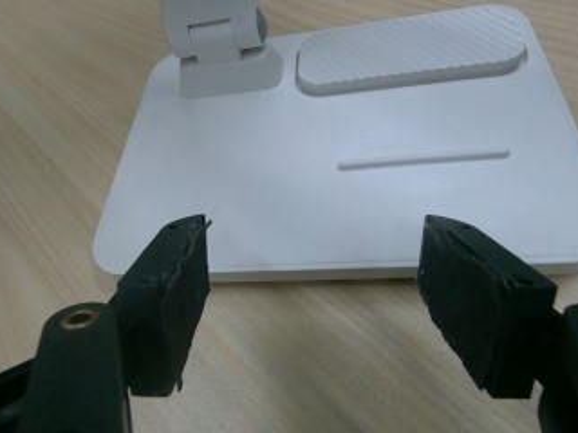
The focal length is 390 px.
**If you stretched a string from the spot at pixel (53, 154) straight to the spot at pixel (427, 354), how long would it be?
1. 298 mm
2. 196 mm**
2.

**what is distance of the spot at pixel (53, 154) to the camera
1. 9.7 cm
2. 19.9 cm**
2.

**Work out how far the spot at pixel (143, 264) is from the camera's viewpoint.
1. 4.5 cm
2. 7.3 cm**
2.

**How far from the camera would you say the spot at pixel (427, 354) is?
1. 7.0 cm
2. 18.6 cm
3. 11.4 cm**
3.

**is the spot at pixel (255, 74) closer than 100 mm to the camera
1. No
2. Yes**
1.

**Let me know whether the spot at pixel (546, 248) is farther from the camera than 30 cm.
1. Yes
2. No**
2.

